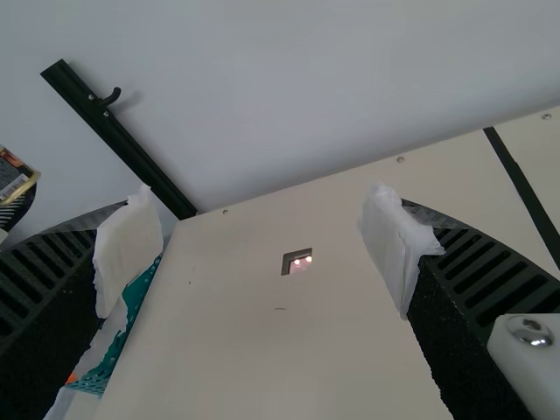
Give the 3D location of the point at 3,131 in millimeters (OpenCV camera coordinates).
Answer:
(-699, -196, 854)

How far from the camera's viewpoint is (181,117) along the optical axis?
0.785 m

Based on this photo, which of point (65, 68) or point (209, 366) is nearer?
point (209, 366)

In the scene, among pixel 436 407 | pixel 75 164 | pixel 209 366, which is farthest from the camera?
pixel 75 164

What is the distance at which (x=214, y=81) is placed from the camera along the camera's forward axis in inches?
28.13

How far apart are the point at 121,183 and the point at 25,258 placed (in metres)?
0.944

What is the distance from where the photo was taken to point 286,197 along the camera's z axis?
31.87 inches

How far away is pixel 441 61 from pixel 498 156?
0.204 metres

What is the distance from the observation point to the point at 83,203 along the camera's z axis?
101.5 cm

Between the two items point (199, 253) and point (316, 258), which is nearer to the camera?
point (316, 258)

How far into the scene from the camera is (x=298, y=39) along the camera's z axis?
2.096 feet

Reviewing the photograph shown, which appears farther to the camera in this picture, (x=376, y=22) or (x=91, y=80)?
(x=91, y=80)

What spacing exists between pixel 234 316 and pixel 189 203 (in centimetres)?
42.3

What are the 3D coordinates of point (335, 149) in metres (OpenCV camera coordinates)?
(0.127, -0.140, 0.796)

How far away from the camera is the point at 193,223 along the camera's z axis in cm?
91.5

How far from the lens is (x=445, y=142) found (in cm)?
68.4

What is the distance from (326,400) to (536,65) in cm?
68.3

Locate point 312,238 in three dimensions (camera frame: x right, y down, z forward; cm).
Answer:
(6.3, 5.7, 68.2)

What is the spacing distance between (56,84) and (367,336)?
0.776 meters

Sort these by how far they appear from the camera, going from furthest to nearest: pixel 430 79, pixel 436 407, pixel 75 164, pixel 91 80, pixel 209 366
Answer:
pixel 75 164 → pixel 91 80 → pixel 430 79 → pixel 209 366 → pixel 436 407

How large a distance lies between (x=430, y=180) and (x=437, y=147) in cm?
9.2

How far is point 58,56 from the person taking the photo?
70.6 cm

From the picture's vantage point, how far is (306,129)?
0.770 m
